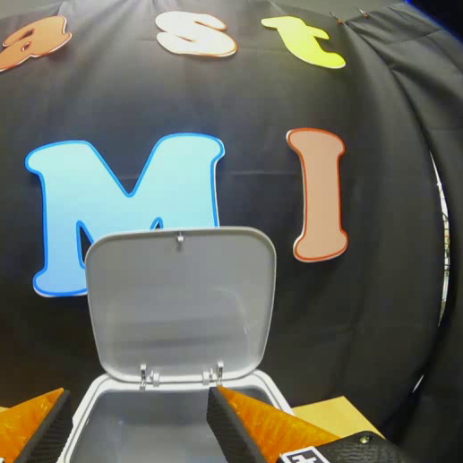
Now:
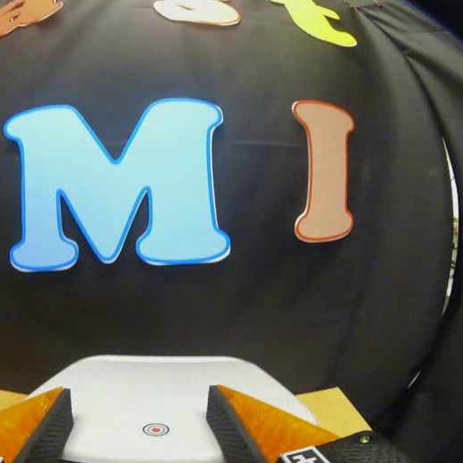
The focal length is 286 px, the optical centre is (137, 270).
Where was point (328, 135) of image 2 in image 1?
[320, 161]
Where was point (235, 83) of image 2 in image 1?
[233, 114]
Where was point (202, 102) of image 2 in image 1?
[206, 136]
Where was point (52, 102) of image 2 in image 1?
[69, 137]
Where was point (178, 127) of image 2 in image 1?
[185, 162]
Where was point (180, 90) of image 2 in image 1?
[184, 123]
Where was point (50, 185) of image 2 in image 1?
[70, 217]
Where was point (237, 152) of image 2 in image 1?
[238, 182]
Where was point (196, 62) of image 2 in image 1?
[198, 97]
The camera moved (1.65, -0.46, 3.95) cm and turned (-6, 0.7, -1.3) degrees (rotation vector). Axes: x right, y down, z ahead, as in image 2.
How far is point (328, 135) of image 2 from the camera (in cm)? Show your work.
In image 1: (320, 161)
Lens distortion: too large to triangulate
Estimated depth ≈ 35.8 cm
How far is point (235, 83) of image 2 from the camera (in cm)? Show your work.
In image 1: (233, 114)
Lens distortion: too large to triangulate
Estimated depth ≈ 34.8 cm
